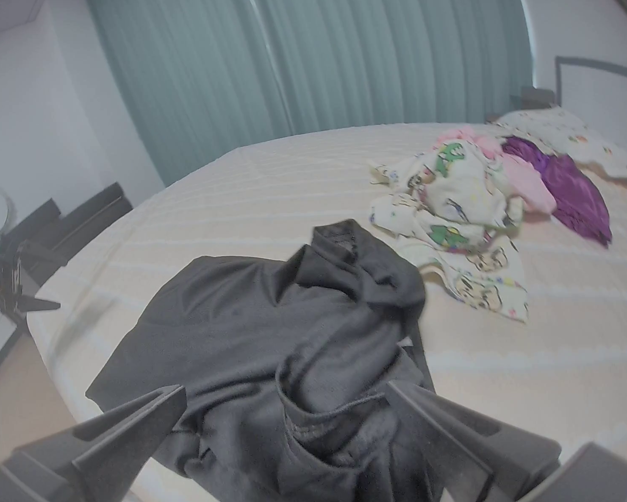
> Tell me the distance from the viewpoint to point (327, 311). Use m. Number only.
0.153
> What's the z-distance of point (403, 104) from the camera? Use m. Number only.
1.267
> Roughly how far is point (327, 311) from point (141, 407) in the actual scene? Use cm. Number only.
12.5
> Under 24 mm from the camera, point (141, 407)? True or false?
false
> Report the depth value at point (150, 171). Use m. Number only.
1.958
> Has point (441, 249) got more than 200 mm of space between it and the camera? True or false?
true
